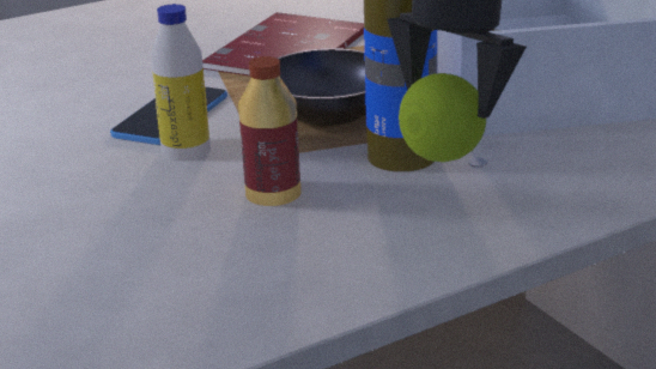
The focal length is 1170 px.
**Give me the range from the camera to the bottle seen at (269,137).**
~3.8 feet

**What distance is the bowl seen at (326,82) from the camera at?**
~4.7 feet

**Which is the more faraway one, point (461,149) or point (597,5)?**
point (597,5)

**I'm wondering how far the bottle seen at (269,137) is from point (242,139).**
~0.1 feet

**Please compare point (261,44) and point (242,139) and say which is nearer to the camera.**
point (242,139)

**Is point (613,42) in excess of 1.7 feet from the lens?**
yes

